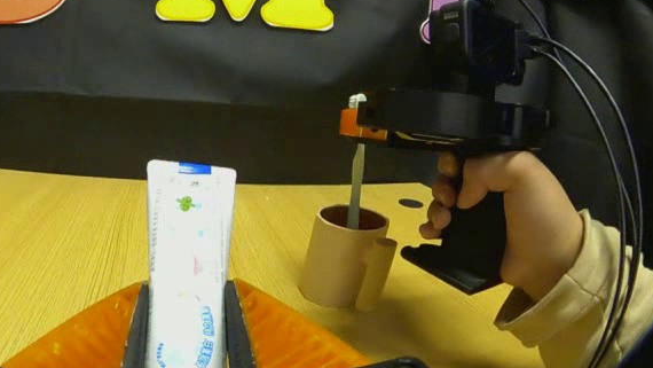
**Could you estimate how far the spot at pixel (409, 214) is from the camera? Roughly is fine. Tell me briefly.**
I'd estimate 660 mm.

**What distance is the spot at pixel (159, 296) from the camera at? Roughly is fine. Tell me briefly.**
121 mm.

**Estimate depth: the spot at pixel (445, 315). Roughly is fine. Tell me briefly.**
Estimated at 354 mm.

**Which of the spot at pixel (372, 308) and the spot at pixel (225, 80) is at the greater distance from the camera? Tell me briefly.**
The spot at pixel (225, 80) is deeper.

